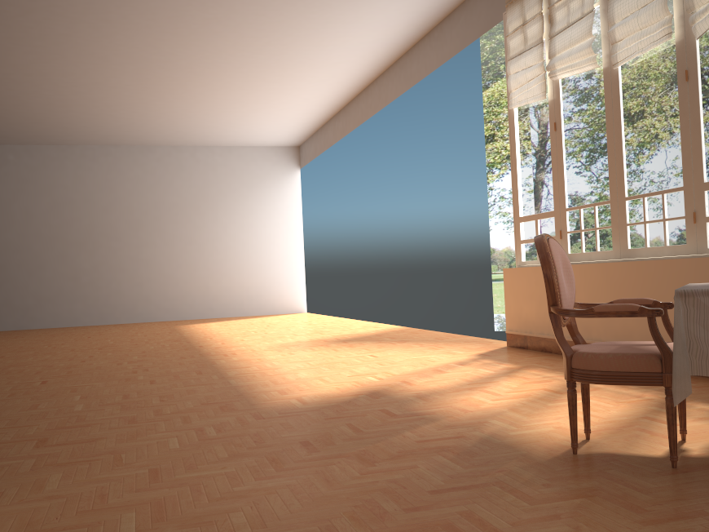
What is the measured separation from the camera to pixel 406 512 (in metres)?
2.37

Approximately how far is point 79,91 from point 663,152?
372 inches

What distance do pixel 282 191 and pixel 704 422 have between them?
14.4m

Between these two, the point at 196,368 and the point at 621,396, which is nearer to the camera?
the point at 621,396

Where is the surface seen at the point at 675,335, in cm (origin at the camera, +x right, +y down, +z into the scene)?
(114, 25, 257)

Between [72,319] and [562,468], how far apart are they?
581 inches

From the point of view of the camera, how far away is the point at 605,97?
5987 millimetres

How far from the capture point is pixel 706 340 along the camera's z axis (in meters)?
2.54

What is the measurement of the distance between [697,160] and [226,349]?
5.51 meters

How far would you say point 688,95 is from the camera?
5101 millimetres

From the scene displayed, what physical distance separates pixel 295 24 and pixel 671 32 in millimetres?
5149

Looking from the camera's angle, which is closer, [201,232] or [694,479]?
[694,479]

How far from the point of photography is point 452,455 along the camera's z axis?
3.08 metres

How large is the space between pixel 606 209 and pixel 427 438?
3.41 metres

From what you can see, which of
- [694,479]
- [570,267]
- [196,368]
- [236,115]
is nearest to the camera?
[694,479]

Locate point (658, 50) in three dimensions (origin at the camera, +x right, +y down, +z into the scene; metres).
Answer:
(2.25, -1.60, 5.38)

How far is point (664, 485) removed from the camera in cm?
253

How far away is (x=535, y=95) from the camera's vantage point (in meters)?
6.92

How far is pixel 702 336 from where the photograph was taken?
2542 mm

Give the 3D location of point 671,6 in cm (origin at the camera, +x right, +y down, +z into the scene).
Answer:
(229, -186, 523)

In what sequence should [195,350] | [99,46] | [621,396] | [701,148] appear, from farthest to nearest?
[99,46] → [195,350] → [701,148] → [621,396]

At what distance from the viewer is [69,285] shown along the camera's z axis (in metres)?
15.8

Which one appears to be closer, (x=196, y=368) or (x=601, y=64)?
(x=601, y=64)
